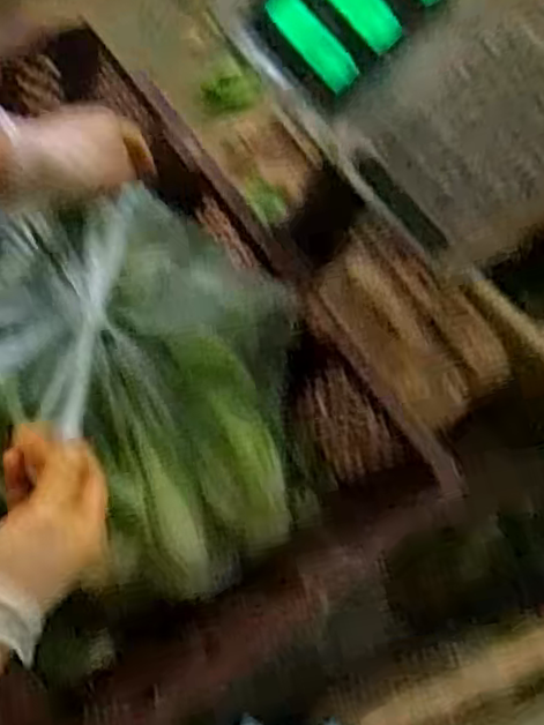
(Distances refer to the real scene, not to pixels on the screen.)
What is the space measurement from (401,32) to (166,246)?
19.5 cm

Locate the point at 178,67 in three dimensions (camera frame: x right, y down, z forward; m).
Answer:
(-0.163, -0.508, 1.319)

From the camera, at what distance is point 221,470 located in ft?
1.74

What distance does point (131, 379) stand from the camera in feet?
1.64

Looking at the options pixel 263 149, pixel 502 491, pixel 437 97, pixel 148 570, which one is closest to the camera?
pixel 437 97

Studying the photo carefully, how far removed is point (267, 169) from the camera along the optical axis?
2.838ft

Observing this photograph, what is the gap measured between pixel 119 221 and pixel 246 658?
77.9 cm

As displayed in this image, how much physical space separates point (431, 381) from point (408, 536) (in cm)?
59.6

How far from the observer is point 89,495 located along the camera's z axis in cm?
44.6

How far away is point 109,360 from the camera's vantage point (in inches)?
19.43

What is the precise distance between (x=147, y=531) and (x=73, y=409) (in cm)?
10.2

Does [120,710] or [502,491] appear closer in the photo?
[120,710]

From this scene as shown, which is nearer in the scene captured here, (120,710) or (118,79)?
(118,79)

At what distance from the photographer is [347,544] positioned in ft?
3.73

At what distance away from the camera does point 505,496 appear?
4.414 feet

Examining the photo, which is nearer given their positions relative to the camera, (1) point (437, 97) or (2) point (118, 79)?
(1) point (437, 97)

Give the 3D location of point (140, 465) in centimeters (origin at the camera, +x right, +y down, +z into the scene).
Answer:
(-8.7, 6.6, 50.6)

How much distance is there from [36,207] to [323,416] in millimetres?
280

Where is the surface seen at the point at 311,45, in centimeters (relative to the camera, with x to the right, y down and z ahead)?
(2.3, -20.0, 49.5)

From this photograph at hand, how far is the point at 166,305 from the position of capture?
0.49 m

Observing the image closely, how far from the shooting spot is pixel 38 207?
517 mm

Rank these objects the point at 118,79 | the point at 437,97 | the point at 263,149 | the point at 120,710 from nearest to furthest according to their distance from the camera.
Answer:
the point at 437,97 < the point at 118,79 < the point at 263,149 < the point at 120,710

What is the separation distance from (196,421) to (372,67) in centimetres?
24.8
